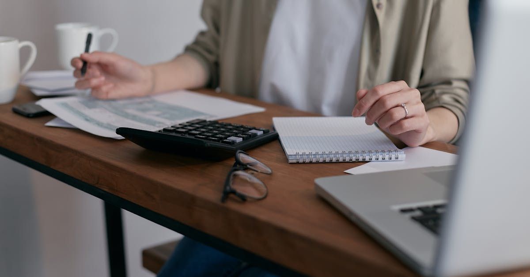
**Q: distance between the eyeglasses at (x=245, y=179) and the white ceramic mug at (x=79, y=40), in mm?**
606 millimetres

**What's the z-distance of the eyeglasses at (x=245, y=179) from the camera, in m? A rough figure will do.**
0.88 metres

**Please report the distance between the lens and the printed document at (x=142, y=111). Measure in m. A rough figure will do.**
1.18 metres

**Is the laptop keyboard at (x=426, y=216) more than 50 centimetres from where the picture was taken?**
yes

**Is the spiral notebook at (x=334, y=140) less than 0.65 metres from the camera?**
no

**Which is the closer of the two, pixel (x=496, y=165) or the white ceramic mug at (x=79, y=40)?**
pixel (x=496, y=165)

